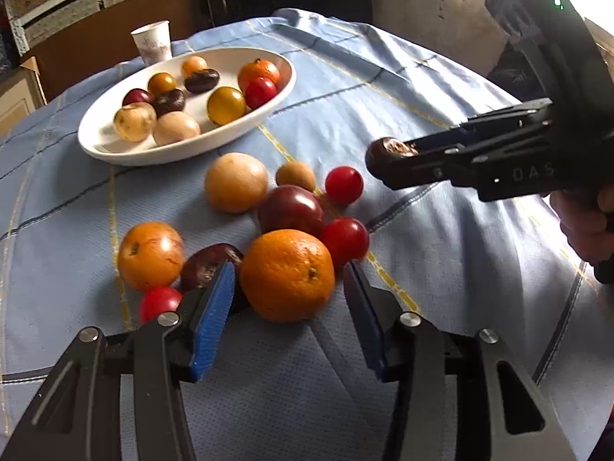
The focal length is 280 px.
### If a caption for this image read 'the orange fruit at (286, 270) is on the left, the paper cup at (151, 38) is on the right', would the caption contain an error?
yes

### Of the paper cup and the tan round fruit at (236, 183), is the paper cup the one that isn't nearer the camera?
yes

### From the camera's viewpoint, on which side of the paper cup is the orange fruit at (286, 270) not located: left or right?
left

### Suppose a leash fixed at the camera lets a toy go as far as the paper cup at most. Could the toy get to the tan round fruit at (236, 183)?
yes

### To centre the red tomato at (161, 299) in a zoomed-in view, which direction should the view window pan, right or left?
left

